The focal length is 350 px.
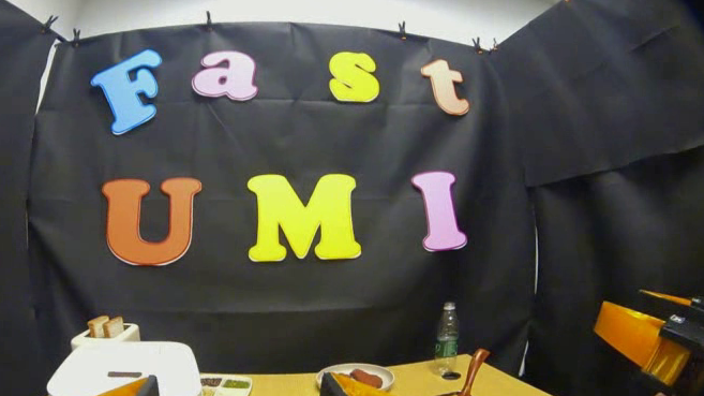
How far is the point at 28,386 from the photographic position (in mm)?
483

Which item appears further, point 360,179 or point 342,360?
point 360,179

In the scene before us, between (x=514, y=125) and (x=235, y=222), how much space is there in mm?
1039

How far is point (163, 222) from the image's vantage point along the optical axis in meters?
0.864

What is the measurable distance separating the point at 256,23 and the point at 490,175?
1004mm

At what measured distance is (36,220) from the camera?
0.687 m

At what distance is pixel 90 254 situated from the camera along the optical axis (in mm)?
751

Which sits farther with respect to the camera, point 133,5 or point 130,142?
point 133,5

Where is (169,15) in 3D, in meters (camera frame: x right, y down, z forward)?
(-0.658, -0.882, 1.071)

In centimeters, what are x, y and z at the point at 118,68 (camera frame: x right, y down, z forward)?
(-76.2, -55.3, 91.2)

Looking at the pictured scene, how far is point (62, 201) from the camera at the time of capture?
0.745 metres

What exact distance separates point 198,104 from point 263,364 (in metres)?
0.928

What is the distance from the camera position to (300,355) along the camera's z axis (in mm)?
877

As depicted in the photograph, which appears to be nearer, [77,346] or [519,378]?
[77,346]

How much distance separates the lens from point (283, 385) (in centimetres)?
67.5

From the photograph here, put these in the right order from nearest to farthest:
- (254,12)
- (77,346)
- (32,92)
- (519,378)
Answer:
(77,346) < (32,92) < (519,378) < (254,12)

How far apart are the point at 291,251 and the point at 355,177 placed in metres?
0.320

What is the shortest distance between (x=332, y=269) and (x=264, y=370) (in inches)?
15.34

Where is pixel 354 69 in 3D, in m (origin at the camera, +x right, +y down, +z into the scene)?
(0.034, -0.510, 1.133)

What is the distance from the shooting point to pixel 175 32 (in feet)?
3.336

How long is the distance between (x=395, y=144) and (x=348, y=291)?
1.762 ft

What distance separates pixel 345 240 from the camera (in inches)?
39.15

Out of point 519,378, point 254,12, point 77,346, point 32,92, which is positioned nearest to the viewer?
point 77,346
